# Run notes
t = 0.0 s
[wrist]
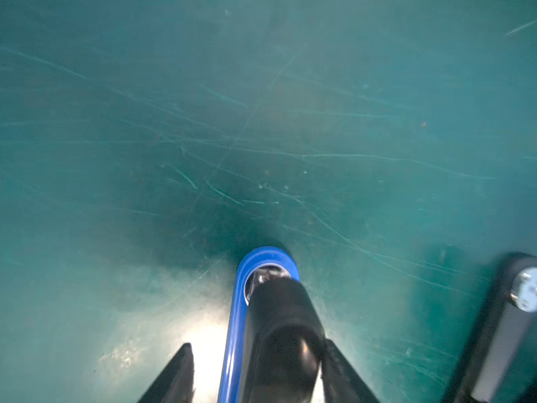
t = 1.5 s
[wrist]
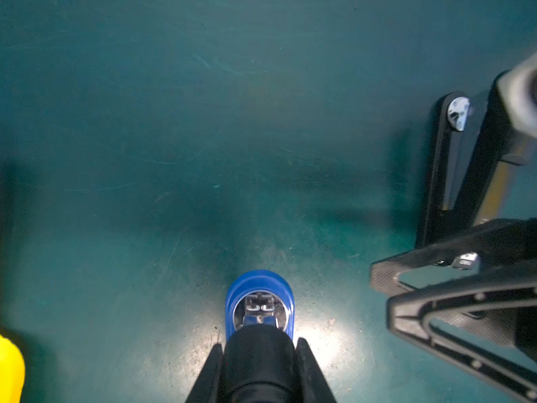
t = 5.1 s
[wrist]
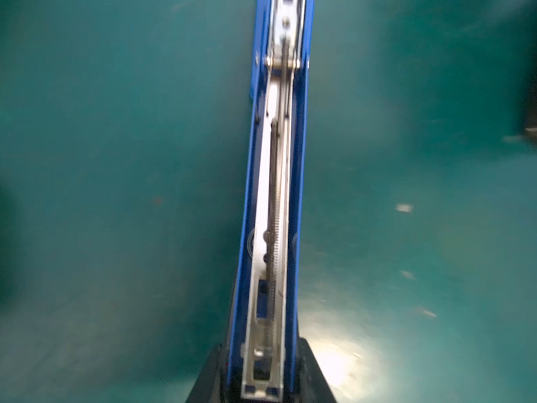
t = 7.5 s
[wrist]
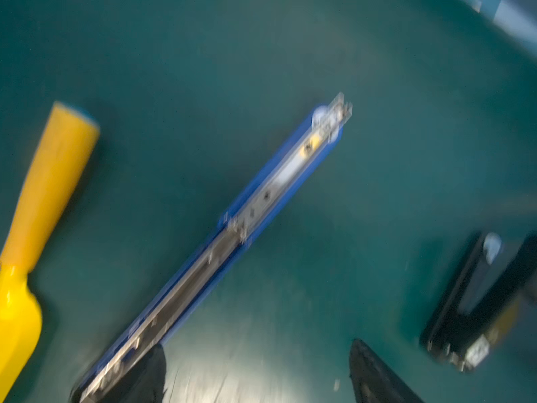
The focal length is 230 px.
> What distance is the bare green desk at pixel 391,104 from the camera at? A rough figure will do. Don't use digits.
Twenty-six centimetres
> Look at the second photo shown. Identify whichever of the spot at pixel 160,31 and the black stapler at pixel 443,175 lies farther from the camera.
The black stapler at pixel 443,175
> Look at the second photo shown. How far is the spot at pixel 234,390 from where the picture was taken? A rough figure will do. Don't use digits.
Seven centimetres
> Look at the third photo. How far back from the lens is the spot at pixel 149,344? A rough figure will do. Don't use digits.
Eleven centimetres
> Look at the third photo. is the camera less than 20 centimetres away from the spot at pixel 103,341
Yep
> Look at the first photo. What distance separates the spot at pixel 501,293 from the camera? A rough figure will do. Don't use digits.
Seventeen centimetres
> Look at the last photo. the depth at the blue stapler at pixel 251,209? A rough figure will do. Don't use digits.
Eighteen centimetres
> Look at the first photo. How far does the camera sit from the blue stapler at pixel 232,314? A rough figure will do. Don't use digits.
Thirteen centimetres
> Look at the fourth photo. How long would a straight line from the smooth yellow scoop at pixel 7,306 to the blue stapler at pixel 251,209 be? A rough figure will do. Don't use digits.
Seventeen centimetres
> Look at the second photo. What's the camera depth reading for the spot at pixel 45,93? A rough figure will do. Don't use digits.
Sixteen centimetres
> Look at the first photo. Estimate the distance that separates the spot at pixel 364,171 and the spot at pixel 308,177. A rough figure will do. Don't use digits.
Four centimetres
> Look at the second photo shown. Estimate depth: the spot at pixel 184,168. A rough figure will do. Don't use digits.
Eighteen centimetres
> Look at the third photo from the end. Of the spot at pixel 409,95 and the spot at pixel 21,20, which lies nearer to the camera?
The spot at pixel 21,20
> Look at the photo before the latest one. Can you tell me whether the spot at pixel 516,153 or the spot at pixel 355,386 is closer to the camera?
The spot at pixel 355,386
